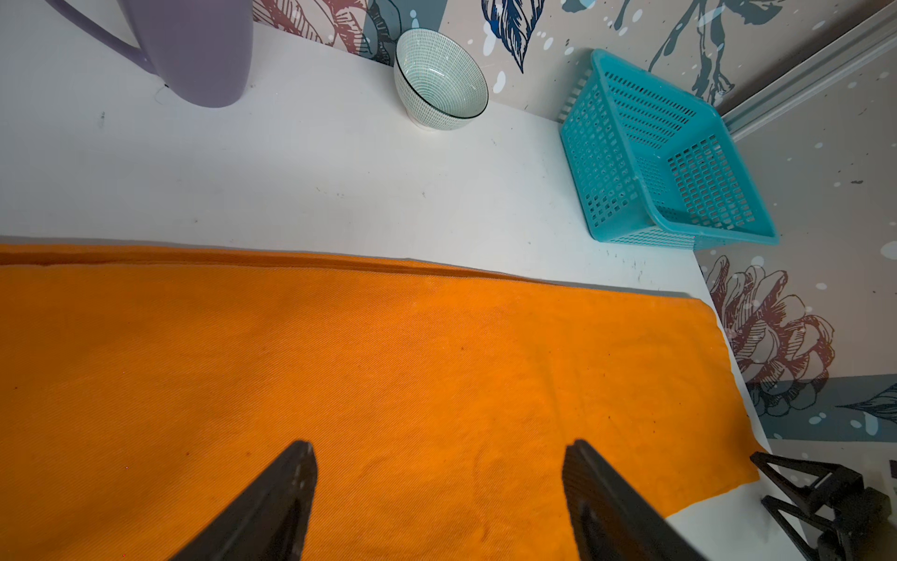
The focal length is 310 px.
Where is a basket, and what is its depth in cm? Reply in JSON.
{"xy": [655, 169], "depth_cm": 60.4}
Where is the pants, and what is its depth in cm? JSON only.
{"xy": [340, 388], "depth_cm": 23.3}
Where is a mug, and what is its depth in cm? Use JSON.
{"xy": [194, 48], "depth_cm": 22.0}
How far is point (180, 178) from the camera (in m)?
0.25
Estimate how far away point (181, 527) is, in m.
0.17
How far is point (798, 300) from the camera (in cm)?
50.9
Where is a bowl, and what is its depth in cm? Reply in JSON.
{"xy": [442, 82], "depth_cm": 38.0}
